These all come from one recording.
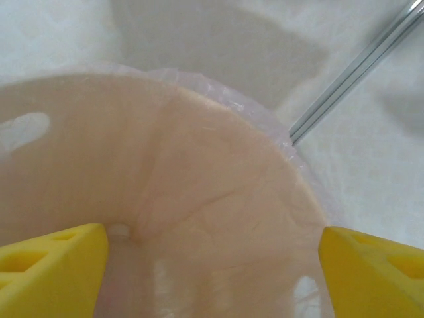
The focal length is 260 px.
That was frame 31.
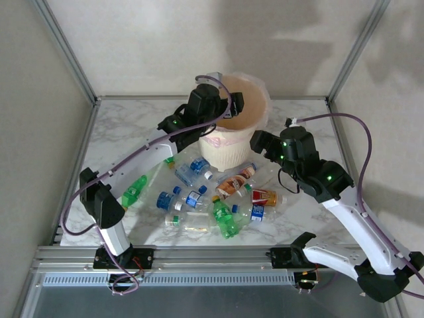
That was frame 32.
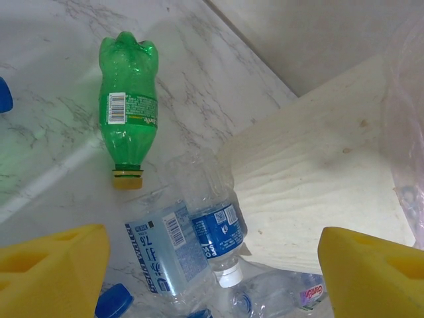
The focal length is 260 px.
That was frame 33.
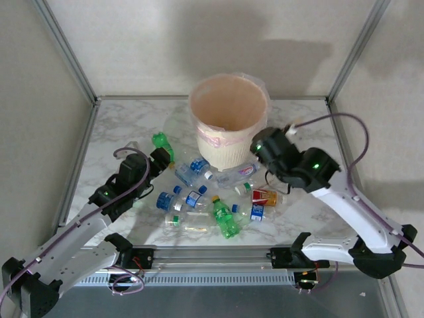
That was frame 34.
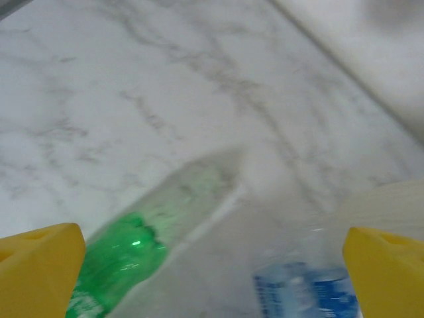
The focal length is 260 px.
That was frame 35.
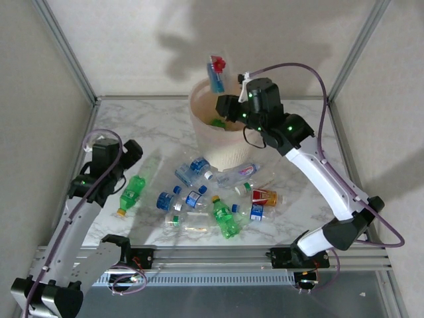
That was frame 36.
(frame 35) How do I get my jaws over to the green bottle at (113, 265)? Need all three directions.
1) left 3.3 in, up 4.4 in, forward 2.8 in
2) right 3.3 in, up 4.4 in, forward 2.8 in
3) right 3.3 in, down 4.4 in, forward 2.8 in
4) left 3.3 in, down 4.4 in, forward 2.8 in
4)
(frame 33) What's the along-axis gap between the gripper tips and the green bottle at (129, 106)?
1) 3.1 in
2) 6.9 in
2)
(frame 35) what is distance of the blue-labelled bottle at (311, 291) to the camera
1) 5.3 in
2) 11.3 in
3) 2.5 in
2)
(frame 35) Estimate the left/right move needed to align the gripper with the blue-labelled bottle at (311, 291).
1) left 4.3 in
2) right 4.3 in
2)
